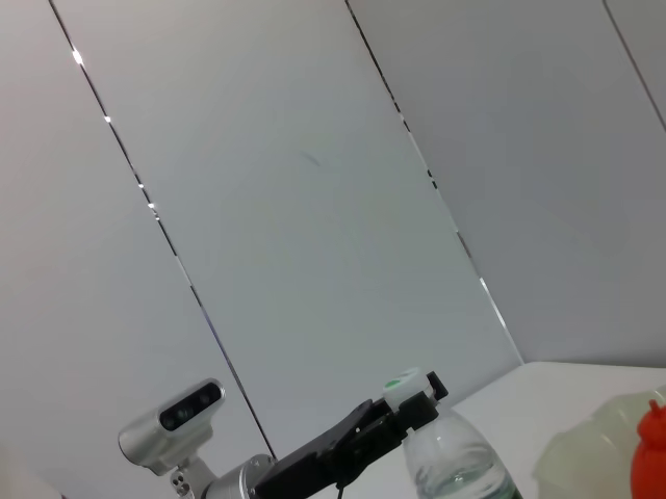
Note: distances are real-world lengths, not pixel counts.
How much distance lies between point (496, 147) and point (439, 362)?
0.34m

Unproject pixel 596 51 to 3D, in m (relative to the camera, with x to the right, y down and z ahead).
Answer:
(0.250, -0.195, 0.621)

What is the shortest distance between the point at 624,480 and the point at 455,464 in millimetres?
184

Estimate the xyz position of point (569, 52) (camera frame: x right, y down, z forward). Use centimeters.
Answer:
(23.4, -20.2, 64.8)

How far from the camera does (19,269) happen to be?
784 millimetres

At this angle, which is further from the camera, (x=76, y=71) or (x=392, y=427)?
(x=76, y=71)

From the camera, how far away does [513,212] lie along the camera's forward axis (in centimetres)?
85.1

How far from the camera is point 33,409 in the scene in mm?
776

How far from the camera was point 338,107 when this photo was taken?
928mm

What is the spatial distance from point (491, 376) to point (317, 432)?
0.29 m

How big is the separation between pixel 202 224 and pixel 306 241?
148 mm

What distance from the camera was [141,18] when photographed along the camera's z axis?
0.85m

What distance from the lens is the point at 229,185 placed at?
0.88 m

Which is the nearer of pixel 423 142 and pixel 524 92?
pixel 524 92

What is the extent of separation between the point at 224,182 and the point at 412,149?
29.3cm

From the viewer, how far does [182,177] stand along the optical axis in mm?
856

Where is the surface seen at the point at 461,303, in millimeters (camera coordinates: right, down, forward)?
(188, 81, 976)

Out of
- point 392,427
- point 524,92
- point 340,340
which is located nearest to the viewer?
point 392,427

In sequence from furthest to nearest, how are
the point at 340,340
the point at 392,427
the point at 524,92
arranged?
the point at 340,340 > the point at 524,92 > the point at 392,427

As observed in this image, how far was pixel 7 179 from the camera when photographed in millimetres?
789

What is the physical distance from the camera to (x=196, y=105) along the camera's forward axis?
869 mm

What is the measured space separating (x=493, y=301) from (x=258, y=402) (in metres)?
0.39
